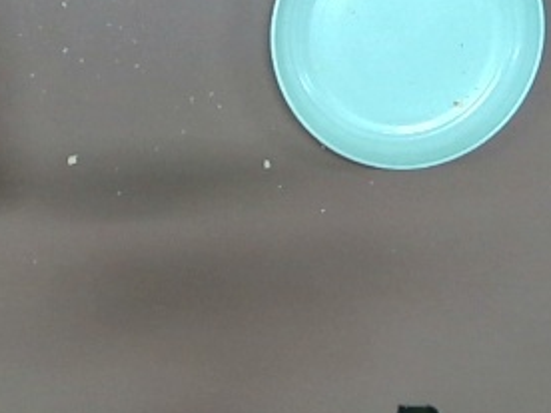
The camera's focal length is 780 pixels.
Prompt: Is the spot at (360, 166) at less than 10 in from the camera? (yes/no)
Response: no

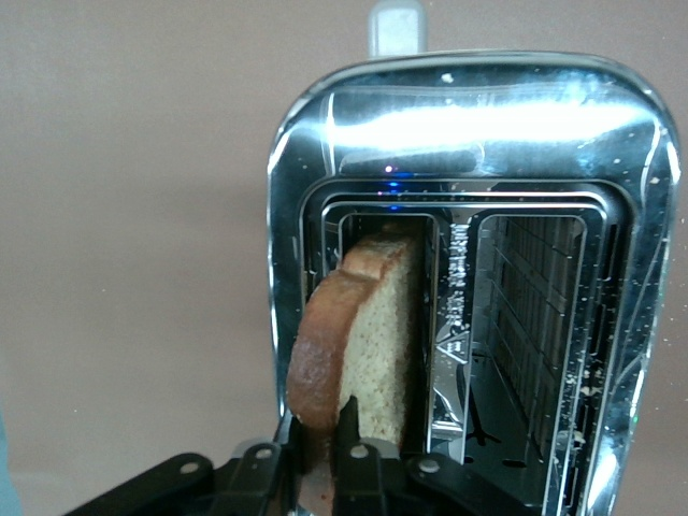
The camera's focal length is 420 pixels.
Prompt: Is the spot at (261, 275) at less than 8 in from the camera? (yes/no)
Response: no

